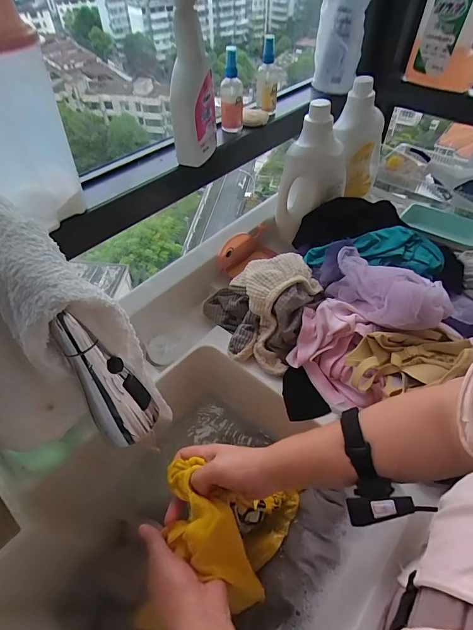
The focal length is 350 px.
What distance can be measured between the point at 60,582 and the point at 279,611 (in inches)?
12.32

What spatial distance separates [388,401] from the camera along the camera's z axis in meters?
0.413

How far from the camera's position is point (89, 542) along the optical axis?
1.731ft

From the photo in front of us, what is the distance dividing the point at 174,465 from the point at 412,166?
91.8 cm

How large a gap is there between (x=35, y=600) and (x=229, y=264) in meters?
0.624

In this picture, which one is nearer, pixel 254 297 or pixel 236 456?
pixel 236 456

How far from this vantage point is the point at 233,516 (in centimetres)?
44.2

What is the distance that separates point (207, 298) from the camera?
0.740 meters

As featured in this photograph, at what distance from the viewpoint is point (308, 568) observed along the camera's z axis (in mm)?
529

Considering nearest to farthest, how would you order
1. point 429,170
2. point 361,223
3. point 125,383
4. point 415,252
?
point 125,383, point 415,252, point 361,223, point 429,170

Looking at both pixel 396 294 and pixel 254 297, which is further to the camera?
pixel 254 297

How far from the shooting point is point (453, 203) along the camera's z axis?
855 mm

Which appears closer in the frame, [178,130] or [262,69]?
[178,130]

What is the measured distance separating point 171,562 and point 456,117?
1056 millimetres

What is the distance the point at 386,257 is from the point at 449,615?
0.564 metres

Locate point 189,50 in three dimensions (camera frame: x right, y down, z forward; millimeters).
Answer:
(-67, -379, 501)

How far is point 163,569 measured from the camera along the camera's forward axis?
1.355 ft

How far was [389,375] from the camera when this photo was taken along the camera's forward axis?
0.531 meters

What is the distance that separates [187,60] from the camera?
1.686 feet

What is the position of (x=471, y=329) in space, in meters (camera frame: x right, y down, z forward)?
(0.411, 0.026, 0.613)

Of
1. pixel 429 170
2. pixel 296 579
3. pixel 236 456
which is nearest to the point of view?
pixel 236 456

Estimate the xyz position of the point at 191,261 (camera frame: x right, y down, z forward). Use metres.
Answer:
(-0.097, -0.115, 0.751)

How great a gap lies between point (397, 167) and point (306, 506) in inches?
32.92
